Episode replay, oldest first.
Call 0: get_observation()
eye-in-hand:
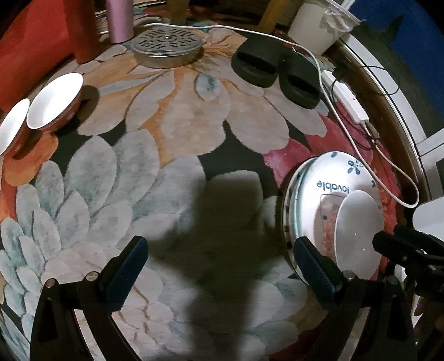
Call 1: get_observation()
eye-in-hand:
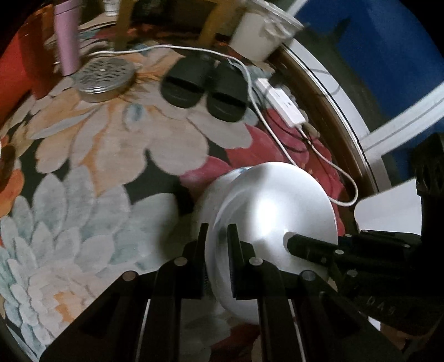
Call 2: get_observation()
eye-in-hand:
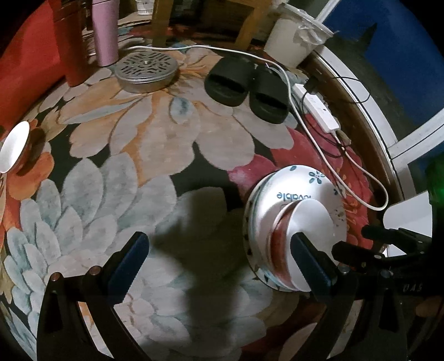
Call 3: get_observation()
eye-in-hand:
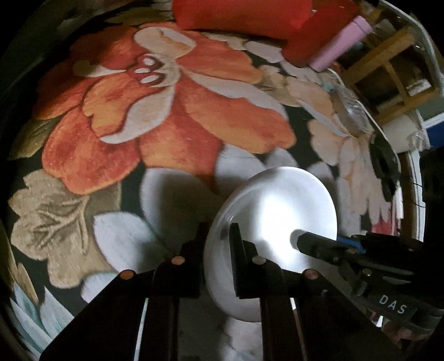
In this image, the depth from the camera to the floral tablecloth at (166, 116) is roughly 16 cm.
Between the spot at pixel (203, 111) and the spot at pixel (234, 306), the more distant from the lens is the spot at pixel (203, 111).
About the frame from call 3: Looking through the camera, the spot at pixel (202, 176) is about 16 cm away.
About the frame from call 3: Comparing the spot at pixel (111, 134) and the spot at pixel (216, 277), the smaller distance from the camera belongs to the spot at pixel (216, 277).
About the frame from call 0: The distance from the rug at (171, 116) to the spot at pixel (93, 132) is 12 cm.
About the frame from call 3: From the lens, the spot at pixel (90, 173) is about 12 cm away.
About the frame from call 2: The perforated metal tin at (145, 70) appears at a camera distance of 26 cm.
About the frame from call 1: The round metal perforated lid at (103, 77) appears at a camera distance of 23 cm.
